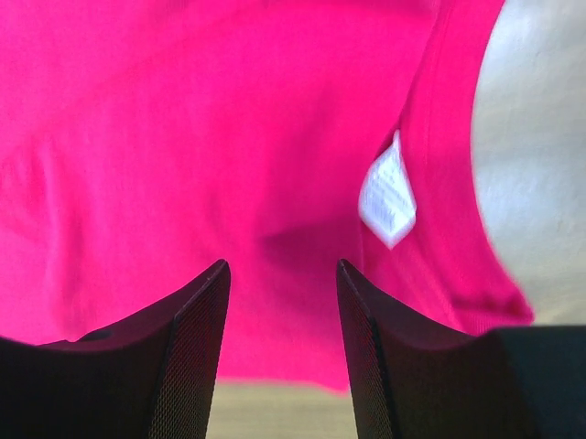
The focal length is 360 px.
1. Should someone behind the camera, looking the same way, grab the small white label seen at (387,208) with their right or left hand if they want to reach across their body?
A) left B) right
A)
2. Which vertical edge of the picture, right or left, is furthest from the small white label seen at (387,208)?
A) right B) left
B)
